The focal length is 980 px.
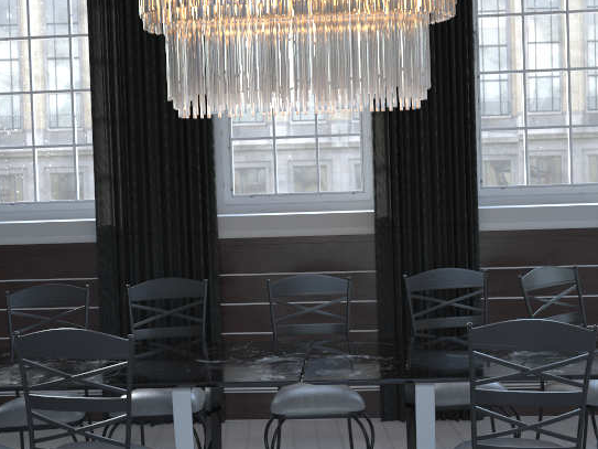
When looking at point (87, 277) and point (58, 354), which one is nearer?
point (58, 354)

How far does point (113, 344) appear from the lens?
10.5 ft

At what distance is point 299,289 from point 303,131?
1.59 meters

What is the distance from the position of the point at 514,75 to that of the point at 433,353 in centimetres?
257

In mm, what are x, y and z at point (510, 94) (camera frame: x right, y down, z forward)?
(1290, -794, 5955)

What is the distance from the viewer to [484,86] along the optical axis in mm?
5965

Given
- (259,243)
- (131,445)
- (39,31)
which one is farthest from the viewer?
(39,31)

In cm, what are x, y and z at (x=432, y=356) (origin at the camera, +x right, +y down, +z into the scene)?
(53, 52, 389)

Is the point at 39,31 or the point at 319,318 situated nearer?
the point at 319,318

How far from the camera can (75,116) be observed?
20.2ft

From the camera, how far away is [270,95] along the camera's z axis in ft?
12.4

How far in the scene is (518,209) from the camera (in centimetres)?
563

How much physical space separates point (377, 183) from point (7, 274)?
7.52 ft

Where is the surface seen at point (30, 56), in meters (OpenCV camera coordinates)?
(-1.70, -1.06, 6.15)

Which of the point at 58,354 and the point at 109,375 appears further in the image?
the point at 109,375

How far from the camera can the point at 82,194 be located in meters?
6.19

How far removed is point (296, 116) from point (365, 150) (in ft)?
1.56

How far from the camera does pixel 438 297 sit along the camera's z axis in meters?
5.62

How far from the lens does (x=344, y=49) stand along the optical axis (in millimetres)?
3725

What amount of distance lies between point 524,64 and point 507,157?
1.87ft

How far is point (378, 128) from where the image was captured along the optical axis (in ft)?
18.4

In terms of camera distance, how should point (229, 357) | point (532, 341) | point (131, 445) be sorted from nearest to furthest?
point (532, 341)
point (131, 445)
point (229, 357)

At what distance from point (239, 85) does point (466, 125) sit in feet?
7.09
